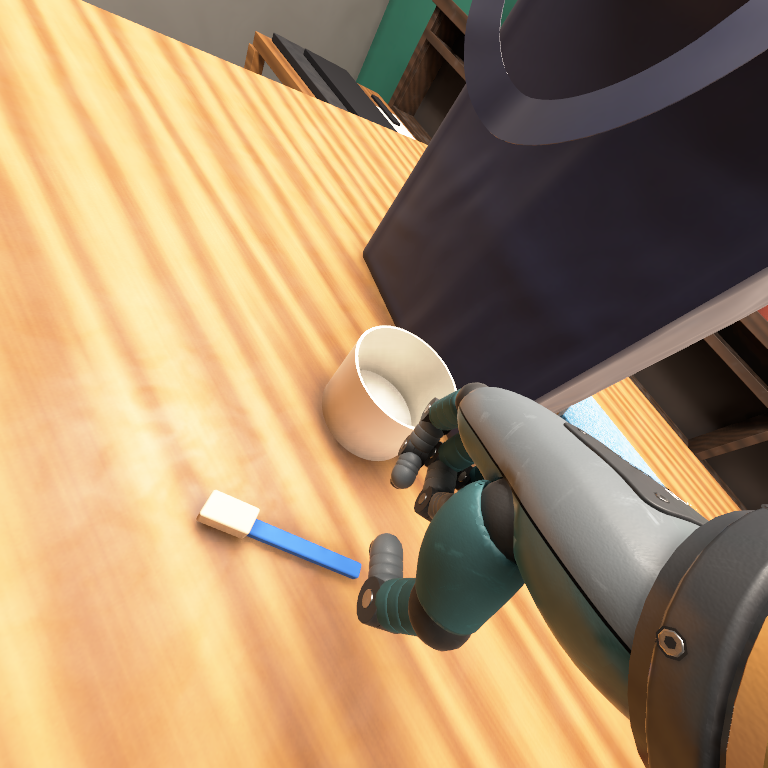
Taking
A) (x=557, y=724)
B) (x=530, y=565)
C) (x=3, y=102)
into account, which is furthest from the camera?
(x=3, y=102)

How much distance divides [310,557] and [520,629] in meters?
0.224

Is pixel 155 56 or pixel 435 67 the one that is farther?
pixel 435 67

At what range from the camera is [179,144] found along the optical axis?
0.418 meters

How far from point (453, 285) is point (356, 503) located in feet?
0.832

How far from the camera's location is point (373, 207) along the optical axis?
62.2cm

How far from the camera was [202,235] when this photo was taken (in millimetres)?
359

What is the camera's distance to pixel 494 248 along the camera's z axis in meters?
0.334

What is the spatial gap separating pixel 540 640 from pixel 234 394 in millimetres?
369

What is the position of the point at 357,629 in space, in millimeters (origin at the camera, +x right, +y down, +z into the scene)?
(-19, 178, 242)

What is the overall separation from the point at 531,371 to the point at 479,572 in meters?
0.263

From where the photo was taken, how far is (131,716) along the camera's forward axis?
0.549ft

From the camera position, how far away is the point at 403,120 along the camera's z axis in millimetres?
1633

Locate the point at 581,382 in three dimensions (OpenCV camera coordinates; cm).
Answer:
(18.3, -0.1, 30.8)

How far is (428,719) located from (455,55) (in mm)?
2105

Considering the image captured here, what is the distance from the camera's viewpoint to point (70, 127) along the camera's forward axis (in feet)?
1.115

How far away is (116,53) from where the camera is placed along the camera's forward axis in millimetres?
446

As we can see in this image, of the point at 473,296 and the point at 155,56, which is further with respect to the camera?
the point at 155,56

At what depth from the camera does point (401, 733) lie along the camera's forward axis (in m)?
0.223

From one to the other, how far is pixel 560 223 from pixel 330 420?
270 mm

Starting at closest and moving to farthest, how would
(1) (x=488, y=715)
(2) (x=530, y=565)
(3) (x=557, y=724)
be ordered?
(2) (x=530, y=565)
(1) (x=488, y=715)
(3) (x=557, y=724)

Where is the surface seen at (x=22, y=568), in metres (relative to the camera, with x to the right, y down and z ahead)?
(-0.188, 0.096, 0.173)

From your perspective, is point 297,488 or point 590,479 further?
point 297,488
